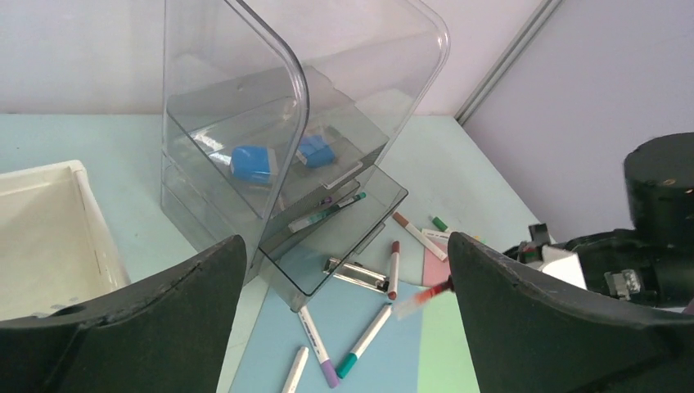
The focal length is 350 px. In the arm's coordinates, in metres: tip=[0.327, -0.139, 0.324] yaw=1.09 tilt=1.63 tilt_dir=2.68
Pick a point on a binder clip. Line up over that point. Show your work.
Binder clip: at (356, 274)
Going straight down, the gripper lands: below the image
Gap right in the image ~ 0.132 m
Gap up in the image ~ 0.176 m
Image right, in the arm's axes = (cos(yaw), sin(yaw)) = (cos(1.09), sin(1.09)) = (0.462, 0.887)
Image up, in the arm's axes = (-sin(yaw), cos(yaw)) = (-0.887, 0.462)
Move = gap right * image right + gap up * image up = 0.132 * (0.462, 0.887) + 0.176 * (-0.887, 0.462) = (-0.095, 0.198) m
New position = tip + move = (0.327, -0.139) + (-0.095, 0.198) = (0.232, 0.059) m
Length of the move = sqrt((-0.095)**2 + 0.198**2) = 0.220 m
Lined up before moving (within 0.02 m)? 0.220 >= 0.02, so no
